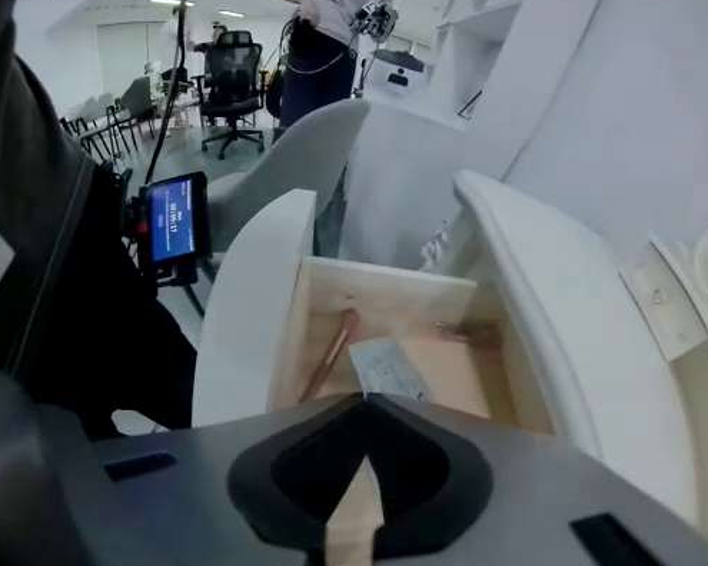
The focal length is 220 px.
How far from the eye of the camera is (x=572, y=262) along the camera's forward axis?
0.178 m

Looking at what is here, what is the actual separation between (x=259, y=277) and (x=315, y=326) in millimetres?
107

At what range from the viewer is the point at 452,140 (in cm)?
63.1

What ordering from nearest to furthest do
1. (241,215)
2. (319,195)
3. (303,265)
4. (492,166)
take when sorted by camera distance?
(303,265) < (241,215) < (319,195) < (492,166)

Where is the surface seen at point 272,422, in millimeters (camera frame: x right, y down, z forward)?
(-33, 55, 75)

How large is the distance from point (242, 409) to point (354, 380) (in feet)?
0.430

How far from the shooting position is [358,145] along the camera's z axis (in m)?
0.671

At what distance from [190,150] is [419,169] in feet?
6.820

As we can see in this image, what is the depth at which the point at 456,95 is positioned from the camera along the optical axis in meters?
0.864

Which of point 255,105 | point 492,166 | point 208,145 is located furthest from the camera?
point 208,145

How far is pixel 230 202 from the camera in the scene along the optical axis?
1.021ft

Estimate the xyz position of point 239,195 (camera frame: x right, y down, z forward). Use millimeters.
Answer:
(-179, -135, 305)

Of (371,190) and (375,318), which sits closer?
(375,318)

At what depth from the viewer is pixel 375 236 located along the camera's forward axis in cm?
98.6

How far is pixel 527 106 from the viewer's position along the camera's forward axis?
1.546 ft

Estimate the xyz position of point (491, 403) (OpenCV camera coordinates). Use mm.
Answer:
(157, 142, 204)

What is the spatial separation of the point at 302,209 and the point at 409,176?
711mm

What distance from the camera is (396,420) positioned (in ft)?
0.261

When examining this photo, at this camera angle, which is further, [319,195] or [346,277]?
[319,195]

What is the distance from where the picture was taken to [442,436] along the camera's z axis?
62 mm

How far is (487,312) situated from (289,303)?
0.759 ft

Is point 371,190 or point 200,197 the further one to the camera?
point 371,190

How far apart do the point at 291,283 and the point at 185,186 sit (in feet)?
0.709
